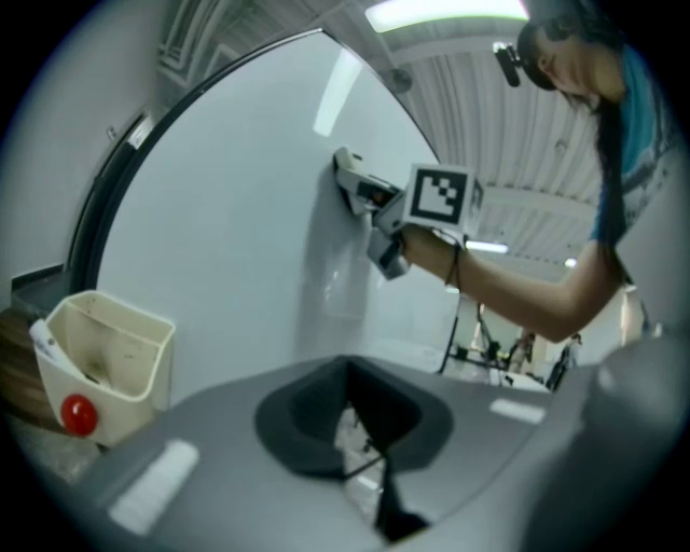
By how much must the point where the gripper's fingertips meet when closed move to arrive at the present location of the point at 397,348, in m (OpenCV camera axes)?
(0.134, 0.156, 0.315)

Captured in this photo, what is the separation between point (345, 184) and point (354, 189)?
0.063 feet

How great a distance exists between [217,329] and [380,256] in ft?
0.787

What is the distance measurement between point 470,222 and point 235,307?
0.953ft

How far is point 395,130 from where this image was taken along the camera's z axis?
14.30 inches

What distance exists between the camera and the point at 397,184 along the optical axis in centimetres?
37.3

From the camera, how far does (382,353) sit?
14.96 inches

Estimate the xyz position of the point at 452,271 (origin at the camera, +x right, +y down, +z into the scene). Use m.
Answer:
(0.141, -0.005, 0.196)

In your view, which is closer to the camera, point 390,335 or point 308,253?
point 308,253

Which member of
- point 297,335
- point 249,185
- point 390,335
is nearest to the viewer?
point 249,185

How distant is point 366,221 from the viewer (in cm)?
31.1

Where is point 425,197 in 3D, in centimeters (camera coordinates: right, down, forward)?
(8.3, -8.2, 15.4)

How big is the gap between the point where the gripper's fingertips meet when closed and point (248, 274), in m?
0.164

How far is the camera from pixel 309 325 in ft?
0.820

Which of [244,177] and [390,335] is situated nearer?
[244,177]

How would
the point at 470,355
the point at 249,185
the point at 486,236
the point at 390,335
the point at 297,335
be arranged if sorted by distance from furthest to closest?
the point at 470,355, the point at 486,236, the point at 390,335, the point at 297,335, the point at 249,185

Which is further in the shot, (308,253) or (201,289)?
(308,253)

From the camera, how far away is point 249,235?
0.610 ft

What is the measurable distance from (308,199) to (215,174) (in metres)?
0.134

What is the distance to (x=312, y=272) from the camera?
246 mm

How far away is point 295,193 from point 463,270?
258 mm

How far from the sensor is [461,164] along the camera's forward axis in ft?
4.852

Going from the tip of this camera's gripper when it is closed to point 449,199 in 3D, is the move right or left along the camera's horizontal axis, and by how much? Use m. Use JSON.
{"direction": "right", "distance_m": 0.094}

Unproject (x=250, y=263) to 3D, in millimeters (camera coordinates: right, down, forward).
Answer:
(-123, -14, 190)

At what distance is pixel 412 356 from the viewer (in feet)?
1.628

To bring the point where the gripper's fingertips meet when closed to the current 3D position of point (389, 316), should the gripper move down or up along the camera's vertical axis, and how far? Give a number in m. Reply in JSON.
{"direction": "down", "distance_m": 0.049}

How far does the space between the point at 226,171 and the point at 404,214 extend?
22.5 centimetres
